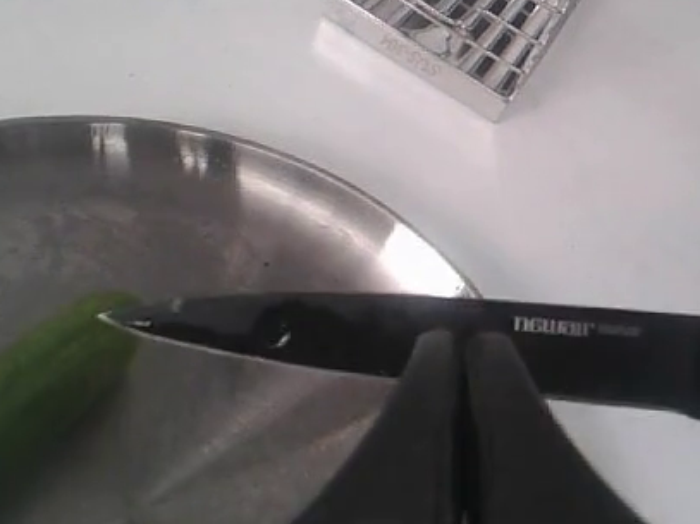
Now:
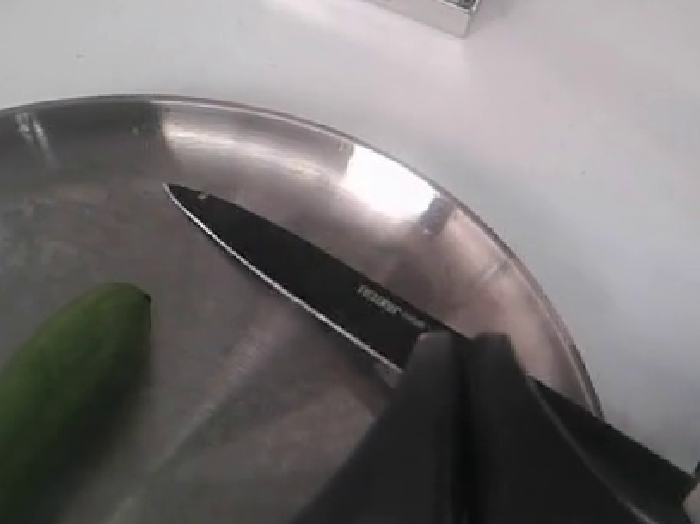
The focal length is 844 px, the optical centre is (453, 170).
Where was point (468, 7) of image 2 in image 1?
[505, 95]
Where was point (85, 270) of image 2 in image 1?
[104, 289]
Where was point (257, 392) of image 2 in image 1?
[251, 442]
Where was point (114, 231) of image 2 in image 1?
[138, 254]
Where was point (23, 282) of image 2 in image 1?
[43, 290]
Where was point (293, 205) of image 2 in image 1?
[313, 259]
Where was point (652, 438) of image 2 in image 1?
out of view
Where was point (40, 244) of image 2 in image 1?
[65, 255]
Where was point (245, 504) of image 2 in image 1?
out of view
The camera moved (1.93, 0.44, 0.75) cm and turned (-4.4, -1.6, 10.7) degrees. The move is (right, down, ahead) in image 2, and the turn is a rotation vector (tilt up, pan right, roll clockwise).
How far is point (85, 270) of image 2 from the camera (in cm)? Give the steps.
Same point in image 1: (104, 289)
Lens distortion: small
Without the rotation = (104, 289) rotated by (4.4, 1.6, -10.7) degrees = (156, 282)
Parallax in x = 156 - 85 = 71 px
Pixels from centre = 156 - 453 = -297 px
Depth = (focal length * move right - pixels from centre * move ahead) / parallax = (844 * 1.93 - (-297) * 0.75) / 71 = (1628.92 - (-222.75)) / 71 = 1851.67 / 71 = 26.1 cm
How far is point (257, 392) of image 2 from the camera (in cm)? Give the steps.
Same point in image 1: (251, 442)
Lens distortion: small
Without the rotation = (251, 442) rotated by (4.4, 1.6, -10.7) degrees = (326, 401)
Parallax in x = 326 - 257 = 69 px
Pixels from centre = 326 - 453 = -127 px
Depth = (focal length * move right - pixels from centre * move ahead) / parallax = (844 * 1.93 - (-127) * 0.75) / 69 = (1628.92 - (-95.25)) / 69 = 1724.17 / 69 = 25.0 cm
